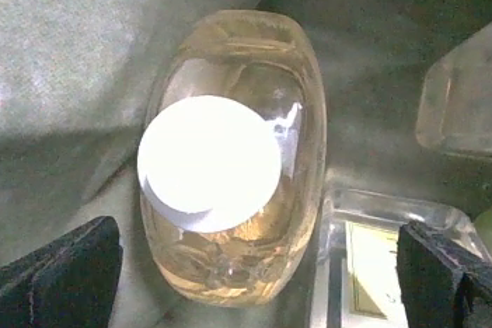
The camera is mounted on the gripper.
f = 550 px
Measured left/right from the fingertips, the white cap at 208,152 sits 12 mm to the left.
